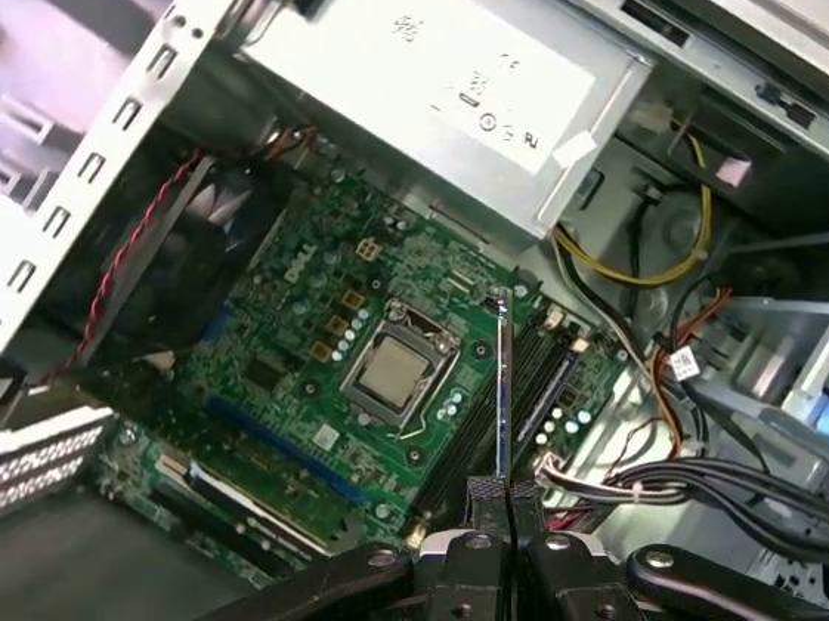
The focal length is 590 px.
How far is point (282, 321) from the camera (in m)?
0.355
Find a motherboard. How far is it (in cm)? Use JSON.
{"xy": [322, 425], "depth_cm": 35.4}
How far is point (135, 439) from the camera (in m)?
0.353
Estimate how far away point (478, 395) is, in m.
0.351
